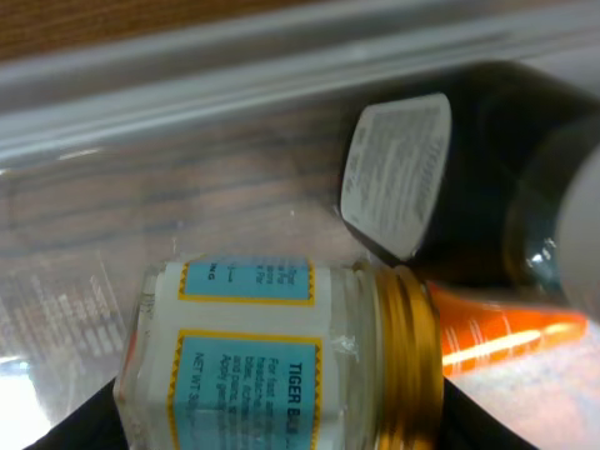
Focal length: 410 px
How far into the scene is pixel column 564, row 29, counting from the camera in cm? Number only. 14.7
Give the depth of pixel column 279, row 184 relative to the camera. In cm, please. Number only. 14.2
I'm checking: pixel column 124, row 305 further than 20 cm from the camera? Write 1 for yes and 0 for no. 0
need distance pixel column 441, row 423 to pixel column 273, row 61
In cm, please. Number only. 11.2
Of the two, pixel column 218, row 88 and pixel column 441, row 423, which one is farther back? pixel column 218, row 88
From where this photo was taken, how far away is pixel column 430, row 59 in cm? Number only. 14.1
